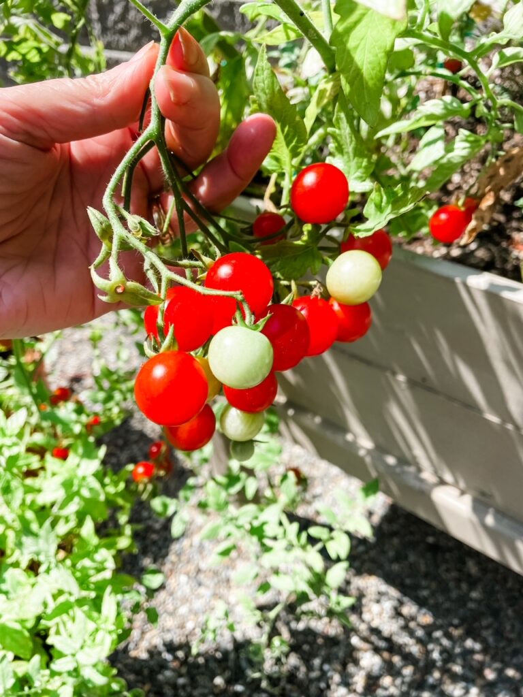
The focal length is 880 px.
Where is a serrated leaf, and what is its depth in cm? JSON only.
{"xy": [280, 114], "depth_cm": 37.5}
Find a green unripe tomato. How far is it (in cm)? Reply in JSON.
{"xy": [240, 357], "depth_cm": 29.3}
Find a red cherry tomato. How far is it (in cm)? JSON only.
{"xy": [241, 281], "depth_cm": 31.1}
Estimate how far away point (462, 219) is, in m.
0.459
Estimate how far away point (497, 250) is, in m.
0.533
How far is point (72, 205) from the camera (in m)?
0.495
